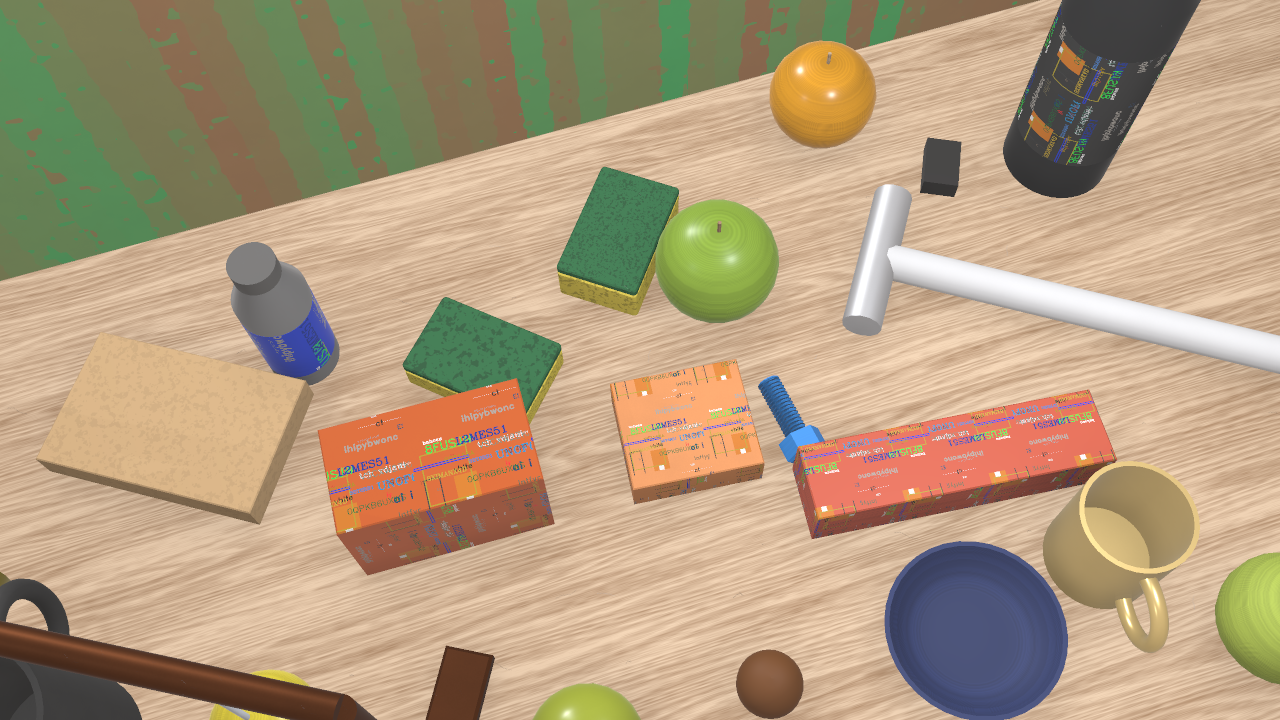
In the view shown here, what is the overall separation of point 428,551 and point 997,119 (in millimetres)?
528

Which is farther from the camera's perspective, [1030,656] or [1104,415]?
[1104,415]

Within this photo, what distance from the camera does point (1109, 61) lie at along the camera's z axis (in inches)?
30.21

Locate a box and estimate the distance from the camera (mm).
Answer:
(435, 477), 723 mm

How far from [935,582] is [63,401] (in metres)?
0.59

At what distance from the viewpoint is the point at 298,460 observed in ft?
2.69

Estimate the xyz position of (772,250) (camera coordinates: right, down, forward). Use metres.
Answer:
(0.088, -0.072, 0.816)

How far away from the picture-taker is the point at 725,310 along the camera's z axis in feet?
2.67

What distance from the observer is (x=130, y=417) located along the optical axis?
2.658 ft

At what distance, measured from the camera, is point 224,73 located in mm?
1060

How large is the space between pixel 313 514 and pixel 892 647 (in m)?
0.38

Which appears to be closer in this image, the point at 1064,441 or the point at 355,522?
the point at 355,522

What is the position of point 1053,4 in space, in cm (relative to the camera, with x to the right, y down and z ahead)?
(32.9, -28.3, 98.0)

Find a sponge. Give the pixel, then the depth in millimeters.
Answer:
(617, 240), 849 millimeters

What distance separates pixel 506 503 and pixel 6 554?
335 mm

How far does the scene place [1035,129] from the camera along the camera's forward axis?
0.86m

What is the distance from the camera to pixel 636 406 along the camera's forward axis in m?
0.80

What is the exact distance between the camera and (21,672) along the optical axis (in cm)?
61.7

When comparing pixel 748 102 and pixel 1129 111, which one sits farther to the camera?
pixel 748 102
